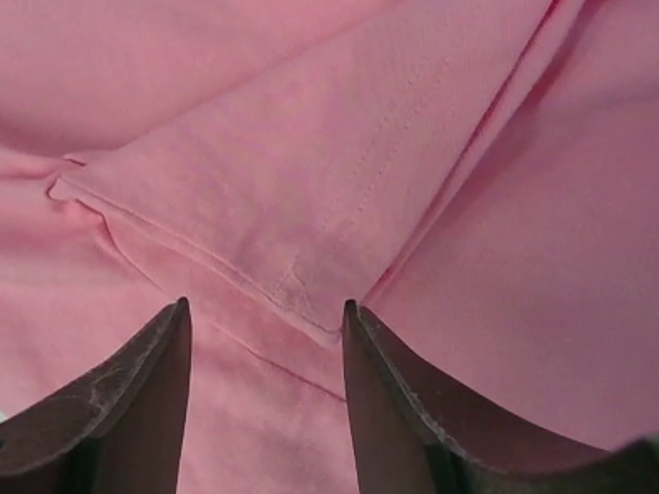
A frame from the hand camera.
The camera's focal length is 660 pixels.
The z-distance from the camera to the spot at (507, 414) is 89 millimetres.
From the lens, the spot at (47, 332) is about 243 millimetres away.
The spot at (238, 126) appears at a camera distance of 197 millimetres.
The depth gap between the spot at (27, 429) and the farther spot at (180, 315) is 56 millimetres.
Of the spot at (153, 364) and the spot at (408, 34), the camera is closer to the spot at (153, 364).
The spot at (47, 332) and the spot at (153, 364) are 161 millimetres apart.
